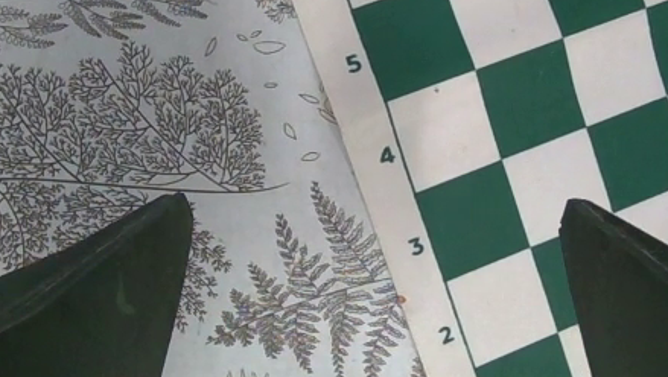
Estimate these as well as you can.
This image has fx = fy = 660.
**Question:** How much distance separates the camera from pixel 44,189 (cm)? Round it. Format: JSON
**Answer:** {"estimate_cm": 24}

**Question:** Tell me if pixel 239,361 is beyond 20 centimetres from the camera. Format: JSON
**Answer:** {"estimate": true}

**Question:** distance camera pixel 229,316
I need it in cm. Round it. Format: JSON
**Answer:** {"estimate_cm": 25}

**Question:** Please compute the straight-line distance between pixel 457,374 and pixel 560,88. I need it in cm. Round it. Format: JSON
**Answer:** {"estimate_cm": 12}

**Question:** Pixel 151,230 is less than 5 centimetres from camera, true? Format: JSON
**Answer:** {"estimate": false}

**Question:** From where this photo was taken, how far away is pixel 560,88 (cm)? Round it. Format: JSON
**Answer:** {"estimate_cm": 25}

